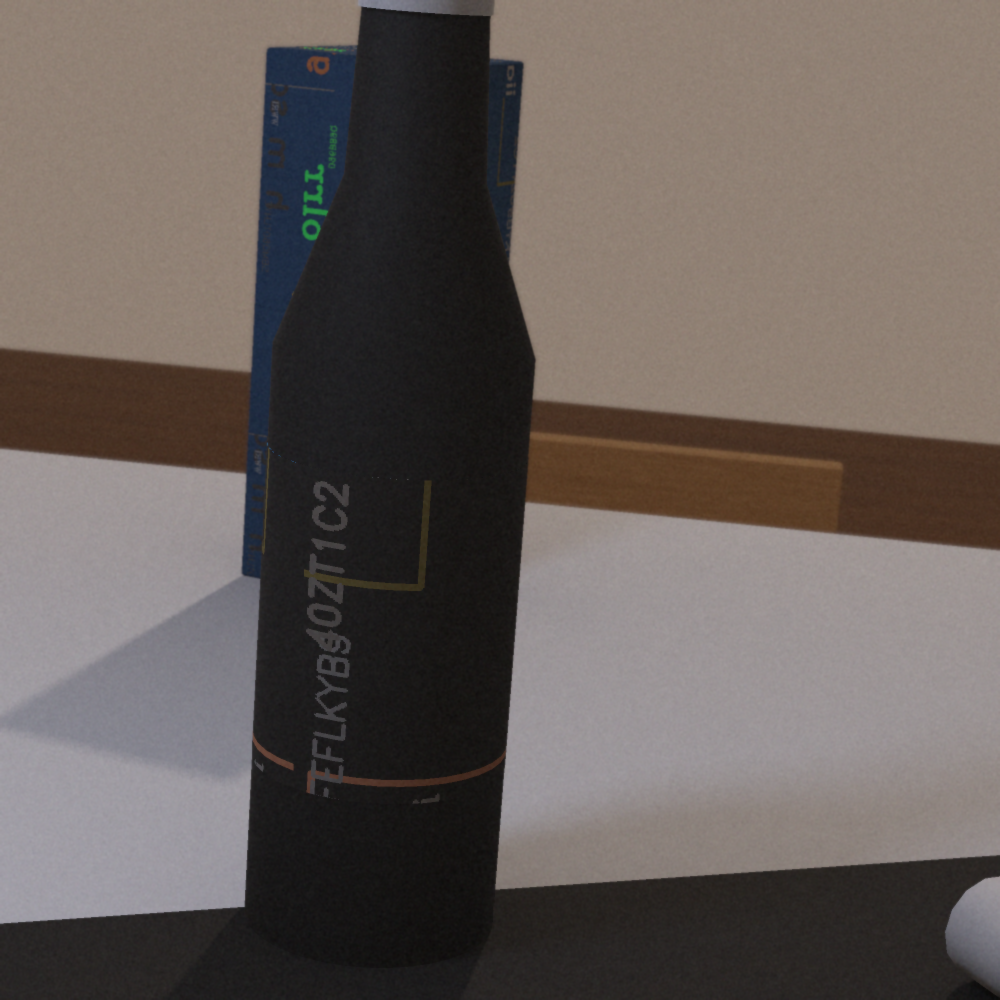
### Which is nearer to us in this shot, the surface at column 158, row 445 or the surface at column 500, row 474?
the surface at column 500, row 474

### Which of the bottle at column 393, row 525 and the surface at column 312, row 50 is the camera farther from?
the surface at column 312, row 50

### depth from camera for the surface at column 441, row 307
0.502 m

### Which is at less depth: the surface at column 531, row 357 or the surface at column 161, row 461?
the surface at column 531, row 357

